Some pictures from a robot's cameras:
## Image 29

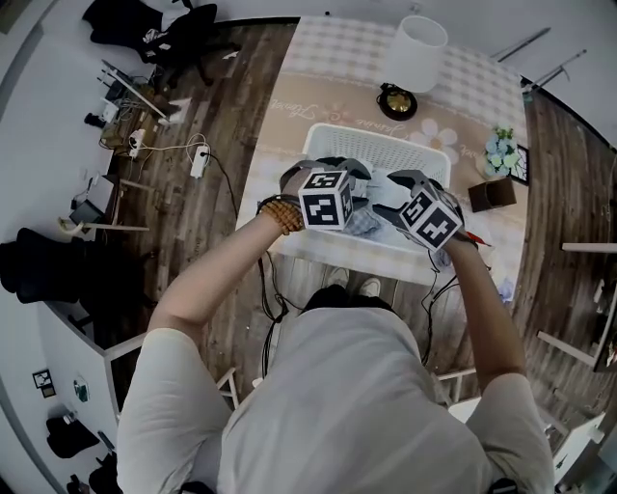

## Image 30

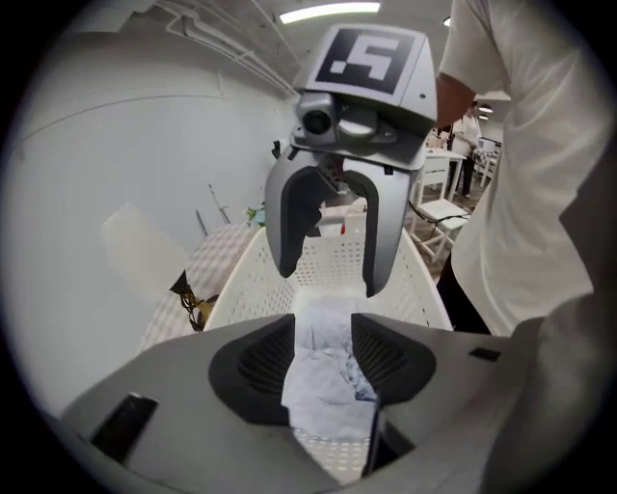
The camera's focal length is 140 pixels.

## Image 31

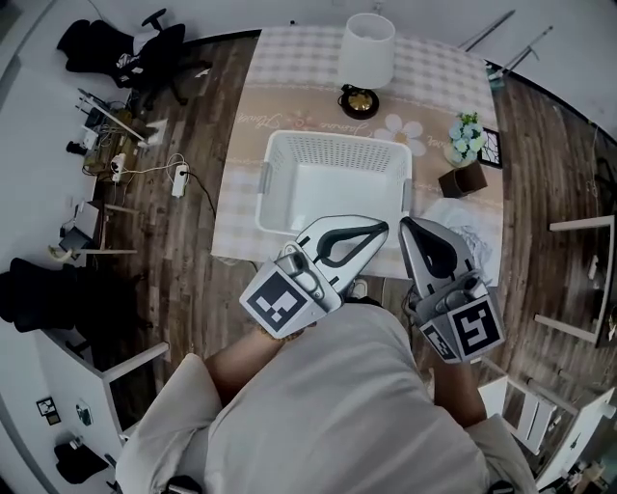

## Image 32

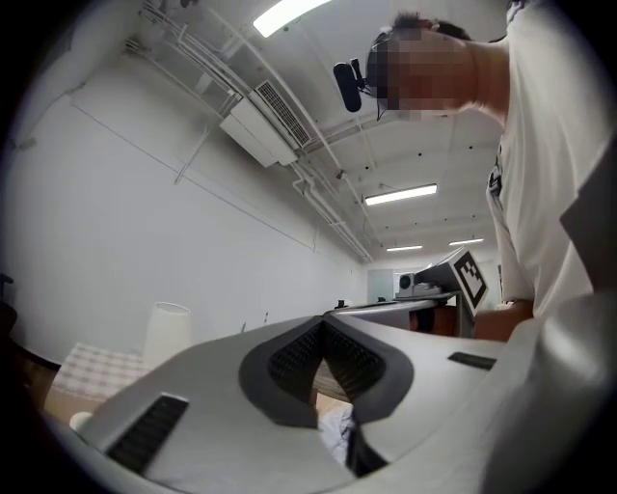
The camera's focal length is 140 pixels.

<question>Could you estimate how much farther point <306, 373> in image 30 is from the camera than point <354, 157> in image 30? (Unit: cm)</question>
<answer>9.5 cm</answer>
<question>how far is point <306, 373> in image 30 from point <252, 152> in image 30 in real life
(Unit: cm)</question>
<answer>310.8 cm</answer>
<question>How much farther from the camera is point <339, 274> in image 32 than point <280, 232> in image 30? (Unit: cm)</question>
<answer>356.1 cm</answer>
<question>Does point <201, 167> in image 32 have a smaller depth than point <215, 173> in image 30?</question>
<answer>Yes</answer>
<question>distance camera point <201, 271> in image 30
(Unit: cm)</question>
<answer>53.7 cm</answer>
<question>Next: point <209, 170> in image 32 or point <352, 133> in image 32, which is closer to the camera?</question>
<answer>Point <209, 170> in image 32</answer>
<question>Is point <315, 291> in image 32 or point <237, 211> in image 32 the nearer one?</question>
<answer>Point <237, 211> in image 32</answer>
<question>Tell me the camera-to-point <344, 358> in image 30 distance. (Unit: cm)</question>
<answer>22.0 cm</answer>
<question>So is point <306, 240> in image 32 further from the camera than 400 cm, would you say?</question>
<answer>No</answer>
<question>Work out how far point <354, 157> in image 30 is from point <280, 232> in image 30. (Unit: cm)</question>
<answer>8.7 cm</answer>
